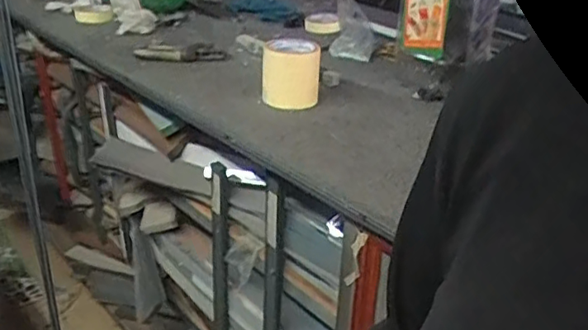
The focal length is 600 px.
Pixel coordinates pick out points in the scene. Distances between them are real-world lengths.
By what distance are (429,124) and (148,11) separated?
0.743 m

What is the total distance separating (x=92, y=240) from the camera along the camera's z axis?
1912 millimetres

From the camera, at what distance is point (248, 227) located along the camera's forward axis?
107.6 cm

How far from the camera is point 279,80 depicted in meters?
0.967

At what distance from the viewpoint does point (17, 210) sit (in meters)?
2.170

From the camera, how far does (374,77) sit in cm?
112.3

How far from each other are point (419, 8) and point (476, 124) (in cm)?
78.8

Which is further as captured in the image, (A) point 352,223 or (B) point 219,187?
(B) point 219,187

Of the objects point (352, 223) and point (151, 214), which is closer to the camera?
point (352, 223)

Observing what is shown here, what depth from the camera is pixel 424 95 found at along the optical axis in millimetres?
1022

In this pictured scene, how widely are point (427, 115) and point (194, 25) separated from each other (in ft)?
2.336

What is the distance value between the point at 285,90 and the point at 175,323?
0.962m

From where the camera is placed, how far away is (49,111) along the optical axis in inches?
62.47

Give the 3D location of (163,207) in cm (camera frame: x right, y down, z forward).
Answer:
(-28.7, 9.3, 130.7)

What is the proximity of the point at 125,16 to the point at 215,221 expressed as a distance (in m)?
0.548

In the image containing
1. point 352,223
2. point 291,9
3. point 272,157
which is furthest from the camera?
point 291,9

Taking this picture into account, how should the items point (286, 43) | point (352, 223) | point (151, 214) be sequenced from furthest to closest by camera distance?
point (151, 214)
point (286, 43)
point (352, 223)

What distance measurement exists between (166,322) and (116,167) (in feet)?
1.787

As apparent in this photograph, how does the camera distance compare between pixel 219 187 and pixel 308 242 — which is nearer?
pixel 308 242

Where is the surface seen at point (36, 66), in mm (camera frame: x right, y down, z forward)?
(-621, -238, 1439)

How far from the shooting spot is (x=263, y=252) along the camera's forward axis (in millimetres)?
1002

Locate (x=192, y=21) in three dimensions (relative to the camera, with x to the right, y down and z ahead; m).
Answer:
(-0.249, -0.352, 1.466)

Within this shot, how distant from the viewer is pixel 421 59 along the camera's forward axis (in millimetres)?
1055
